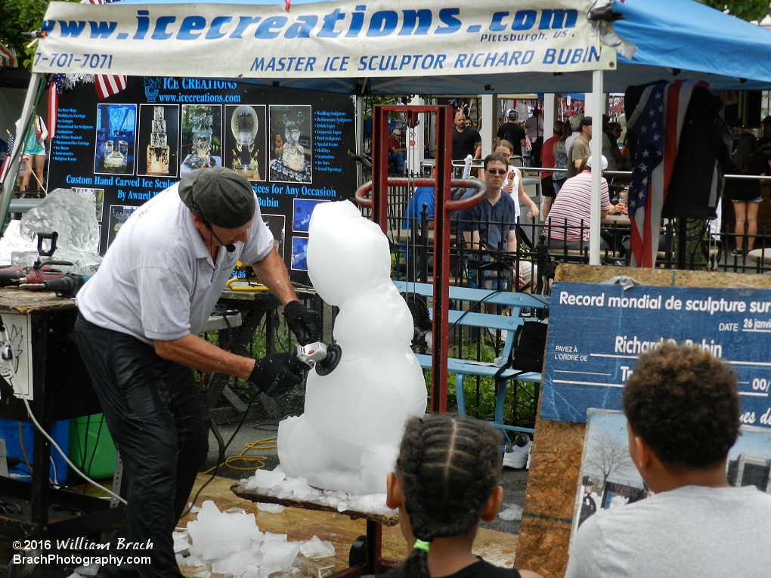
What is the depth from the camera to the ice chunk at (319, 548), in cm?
431.6
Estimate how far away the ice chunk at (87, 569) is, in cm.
405.9
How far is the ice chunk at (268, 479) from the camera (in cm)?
378.5
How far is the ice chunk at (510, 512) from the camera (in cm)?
492.6
